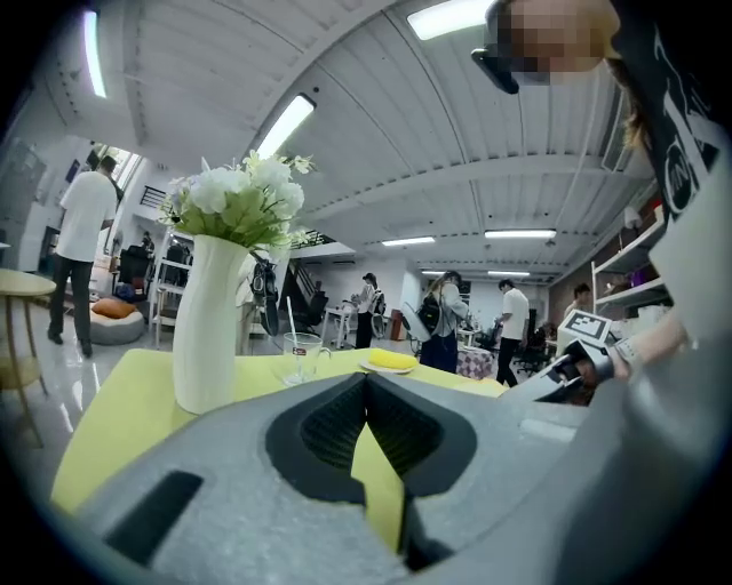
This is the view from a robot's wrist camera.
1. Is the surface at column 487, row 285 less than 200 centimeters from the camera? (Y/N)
N
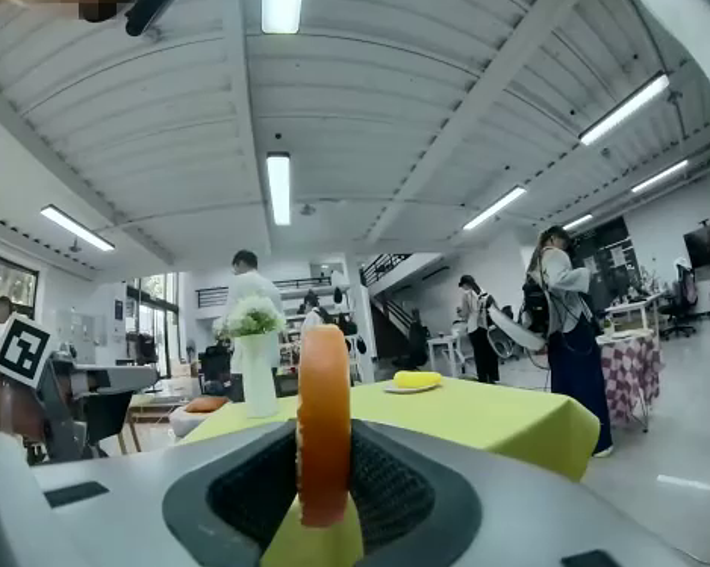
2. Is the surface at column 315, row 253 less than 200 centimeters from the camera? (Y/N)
N
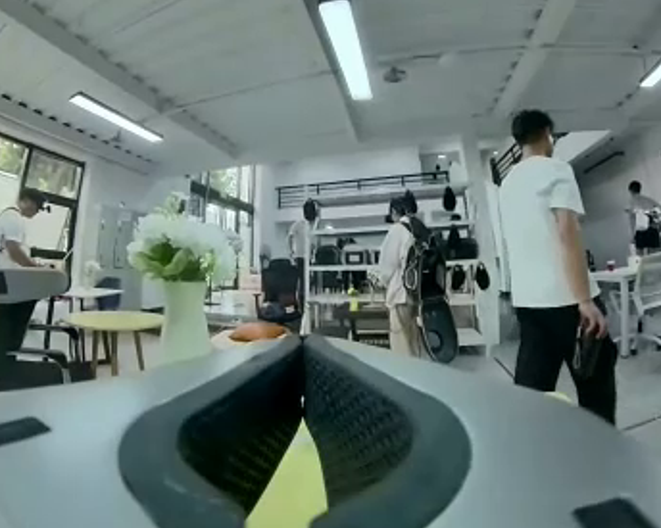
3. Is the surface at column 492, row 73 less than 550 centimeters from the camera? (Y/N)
Y
